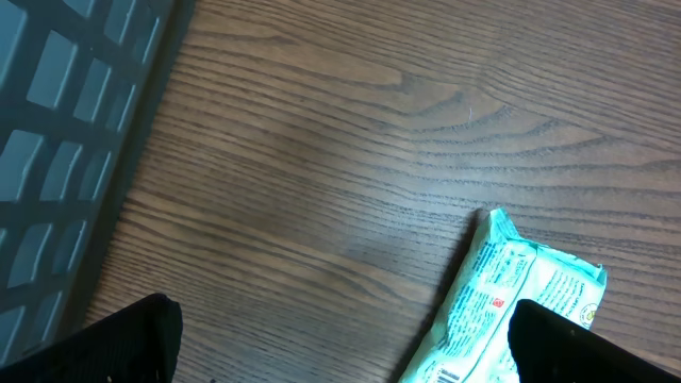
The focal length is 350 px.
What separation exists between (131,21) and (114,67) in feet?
0.07

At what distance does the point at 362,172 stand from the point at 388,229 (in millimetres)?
38

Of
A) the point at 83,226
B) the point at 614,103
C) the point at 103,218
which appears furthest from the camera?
the point at 614,103

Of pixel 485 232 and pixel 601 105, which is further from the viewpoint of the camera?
pixel 601 105

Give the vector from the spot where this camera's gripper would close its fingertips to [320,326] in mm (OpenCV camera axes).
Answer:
(-12, 48, 115)

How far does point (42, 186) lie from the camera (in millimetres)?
136

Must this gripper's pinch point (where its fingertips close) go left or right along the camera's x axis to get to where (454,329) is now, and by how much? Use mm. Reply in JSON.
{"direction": "right", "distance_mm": 62}

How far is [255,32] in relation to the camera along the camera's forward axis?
222 millimetres

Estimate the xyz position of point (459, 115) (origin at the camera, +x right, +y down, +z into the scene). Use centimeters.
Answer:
(7.4, -4.8, 21.6)

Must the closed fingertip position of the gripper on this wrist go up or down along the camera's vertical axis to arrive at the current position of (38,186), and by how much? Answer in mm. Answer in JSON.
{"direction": "up", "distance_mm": 36}

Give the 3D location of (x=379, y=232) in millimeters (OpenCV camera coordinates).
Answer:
(23, 25, 213)

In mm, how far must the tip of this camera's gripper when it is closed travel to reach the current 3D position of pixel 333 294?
120

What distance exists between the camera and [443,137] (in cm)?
21.6

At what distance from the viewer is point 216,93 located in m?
0.22

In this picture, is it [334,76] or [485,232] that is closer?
[485,232]

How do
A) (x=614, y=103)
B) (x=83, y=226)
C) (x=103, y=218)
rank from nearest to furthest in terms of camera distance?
(x=83, y=226), (x=103, y=218), (x=614, y=103)

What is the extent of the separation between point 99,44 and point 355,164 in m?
0.14

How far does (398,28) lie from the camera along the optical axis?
221mm

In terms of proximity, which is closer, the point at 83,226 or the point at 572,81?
the point at 83,226

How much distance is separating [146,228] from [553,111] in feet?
0.87

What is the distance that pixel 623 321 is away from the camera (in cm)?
20.8

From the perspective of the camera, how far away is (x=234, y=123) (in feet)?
0.72

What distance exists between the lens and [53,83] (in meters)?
0.13

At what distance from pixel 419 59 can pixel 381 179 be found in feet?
0.27

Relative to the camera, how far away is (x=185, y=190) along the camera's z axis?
0.22 m

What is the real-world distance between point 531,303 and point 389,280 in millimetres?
127

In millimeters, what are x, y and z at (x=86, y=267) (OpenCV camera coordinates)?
(-142, 42, 190)
